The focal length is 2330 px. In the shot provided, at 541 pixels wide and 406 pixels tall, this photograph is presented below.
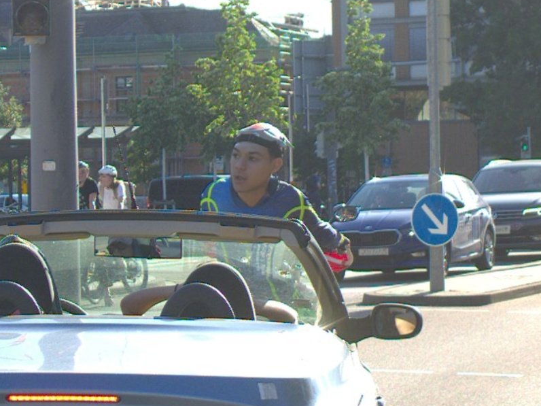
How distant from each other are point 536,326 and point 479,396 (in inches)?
281

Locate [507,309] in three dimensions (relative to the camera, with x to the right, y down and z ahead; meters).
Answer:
(2.55, 1.14, 25.30)

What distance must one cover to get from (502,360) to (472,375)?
1256 mm

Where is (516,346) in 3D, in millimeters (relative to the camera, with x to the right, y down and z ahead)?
(2157, 1256, 20665)

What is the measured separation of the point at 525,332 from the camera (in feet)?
73.1

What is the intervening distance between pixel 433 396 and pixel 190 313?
9044 millimetres

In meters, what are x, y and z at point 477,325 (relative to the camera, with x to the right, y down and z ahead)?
(2.04, 1.20, 23.15)

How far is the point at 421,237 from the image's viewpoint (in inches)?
1259

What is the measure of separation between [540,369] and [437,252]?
542 inches

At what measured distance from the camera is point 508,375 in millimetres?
17804

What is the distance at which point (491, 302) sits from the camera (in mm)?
26003

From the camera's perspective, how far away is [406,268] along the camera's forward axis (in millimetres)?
32184

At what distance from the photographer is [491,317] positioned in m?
24.2

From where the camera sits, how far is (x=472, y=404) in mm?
15720

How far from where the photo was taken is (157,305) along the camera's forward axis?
23.9 ft

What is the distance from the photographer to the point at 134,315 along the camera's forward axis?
7.25m
